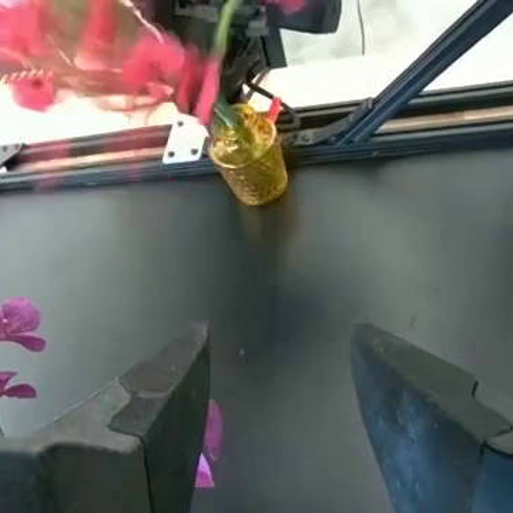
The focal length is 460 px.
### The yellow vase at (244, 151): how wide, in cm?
Looks like 6.9 cm.

